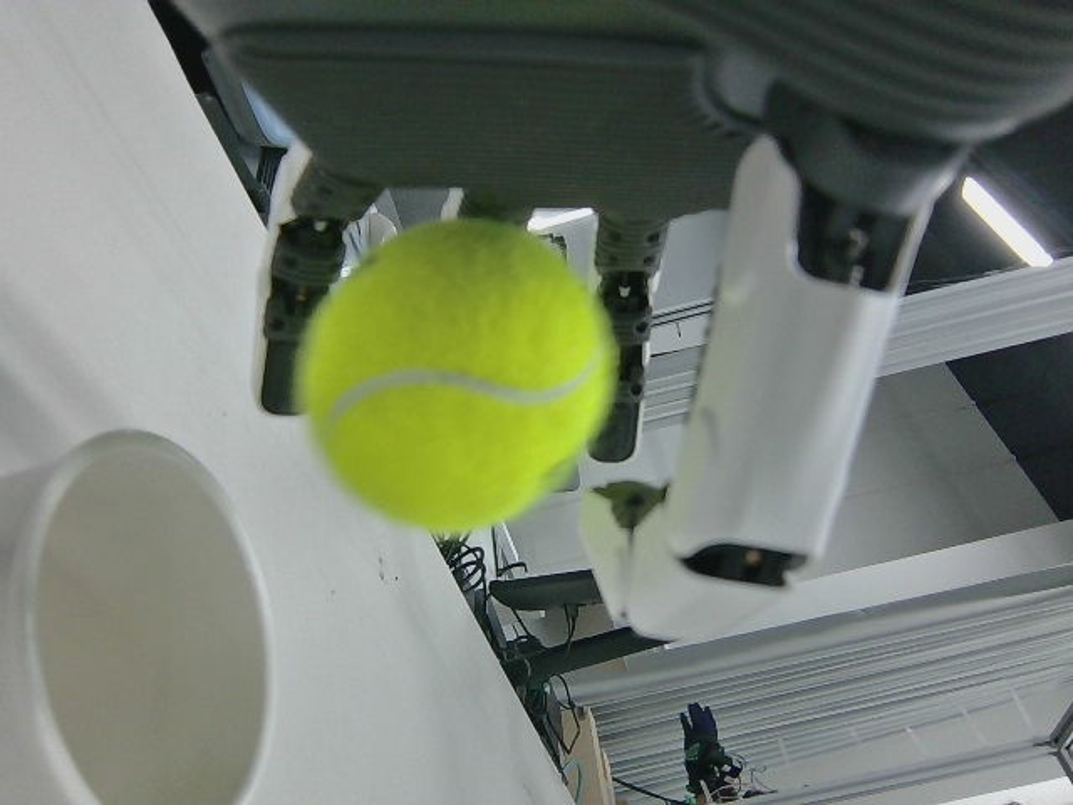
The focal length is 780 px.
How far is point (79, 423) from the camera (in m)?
0.295
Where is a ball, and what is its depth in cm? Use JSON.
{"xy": [455, 373], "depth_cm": 11.8}
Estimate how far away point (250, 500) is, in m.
0.420
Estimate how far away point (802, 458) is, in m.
0.085
